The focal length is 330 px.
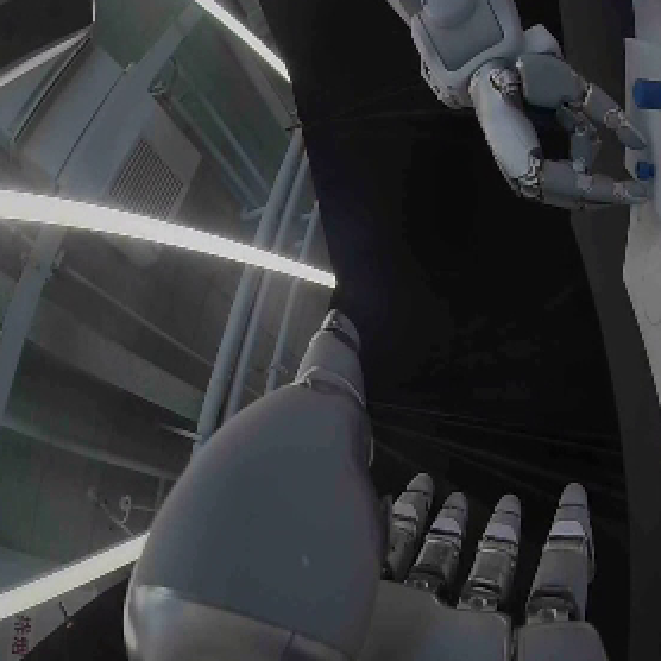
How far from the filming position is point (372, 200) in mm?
1431

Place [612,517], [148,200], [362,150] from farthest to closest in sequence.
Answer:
[148,200] → [362,150] → [612,517]

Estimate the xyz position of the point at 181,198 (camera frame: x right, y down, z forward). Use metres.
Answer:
(-1.068, -0.791, 2.151)

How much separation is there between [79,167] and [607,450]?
2708 mm

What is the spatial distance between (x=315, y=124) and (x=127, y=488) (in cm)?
213.6

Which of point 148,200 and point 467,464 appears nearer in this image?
point 467,464

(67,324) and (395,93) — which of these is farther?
(67,324)

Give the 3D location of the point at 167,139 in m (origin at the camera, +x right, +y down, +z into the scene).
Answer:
(-1.149, -1.126, 2.020)

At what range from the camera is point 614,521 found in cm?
60.4

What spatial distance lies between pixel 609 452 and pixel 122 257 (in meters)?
2.565

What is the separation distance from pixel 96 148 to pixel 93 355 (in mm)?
1028

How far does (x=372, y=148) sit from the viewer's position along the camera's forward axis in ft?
4.328

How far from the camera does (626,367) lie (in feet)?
0.858

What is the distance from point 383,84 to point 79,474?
7.874 ft

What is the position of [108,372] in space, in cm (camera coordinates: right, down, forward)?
(-142.2, 16.7, 176.4)

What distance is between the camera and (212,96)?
7.371 ft

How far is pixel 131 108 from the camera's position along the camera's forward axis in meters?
1.745

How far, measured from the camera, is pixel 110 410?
1.781 meters

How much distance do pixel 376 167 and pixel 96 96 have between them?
5.691ft

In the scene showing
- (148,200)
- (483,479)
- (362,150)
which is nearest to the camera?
(483,479)

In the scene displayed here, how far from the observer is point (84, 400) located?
1.662 metres

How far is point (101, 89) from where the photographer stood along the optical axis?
152.5 cm
